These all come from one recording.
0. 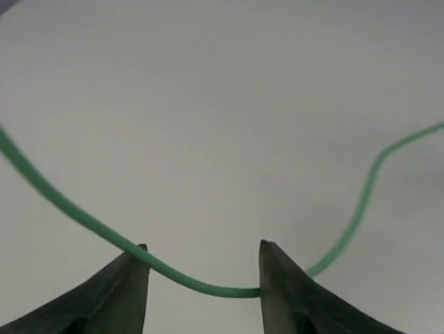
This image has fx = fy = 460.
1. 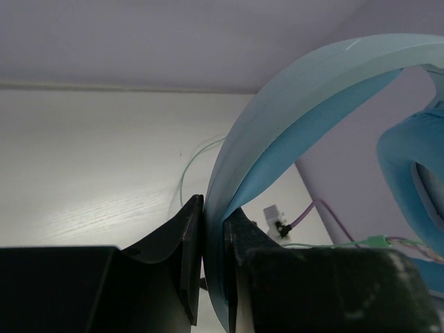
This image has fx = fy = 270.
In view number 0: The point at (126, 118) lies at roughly 432 mm from the camera.
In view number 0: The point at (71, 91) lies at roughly 476 mm from the camera.
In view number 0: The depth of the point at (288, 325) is 87 mm.
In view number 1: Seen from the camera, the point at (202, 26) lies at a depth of 613 mm.
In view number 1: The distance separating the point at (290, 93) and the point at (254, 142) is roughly 22 mm.
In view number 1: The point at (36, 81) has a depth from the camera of 568 mm.
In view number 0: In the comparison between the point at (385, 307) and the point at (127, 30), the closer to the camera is the point at (385, 307).
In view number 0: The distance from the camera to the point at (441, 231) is 293 mm.
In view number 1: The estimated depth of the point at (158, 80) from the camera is 729 mm.
